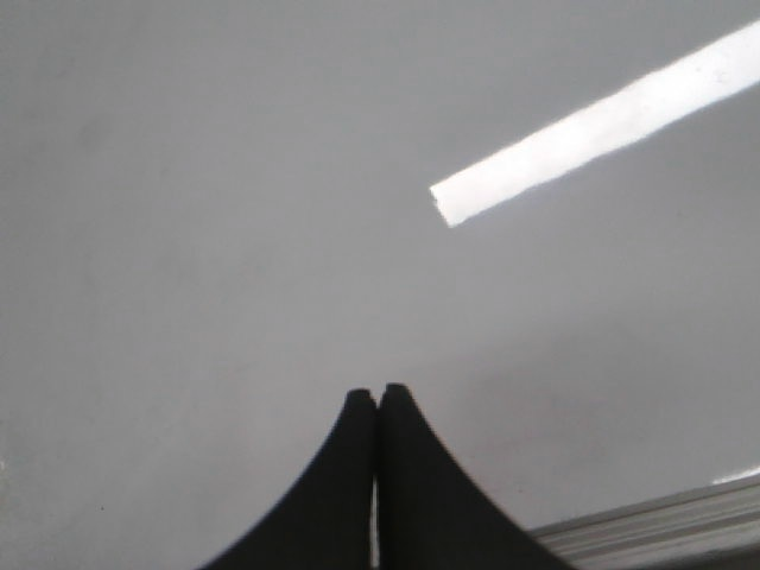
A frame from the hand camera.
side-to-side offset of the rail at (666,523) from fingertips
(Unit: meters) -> Right 0.086 meters.
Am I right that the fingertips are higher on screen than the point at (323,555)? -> Yes.
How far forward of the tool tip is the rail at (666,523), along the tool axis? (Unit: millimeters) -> 41 millimeters.
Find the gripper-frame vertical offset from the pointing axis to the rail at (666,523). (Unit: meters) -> Down 0.063 meters.
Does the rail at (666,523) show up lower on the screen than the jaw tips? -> Yes.
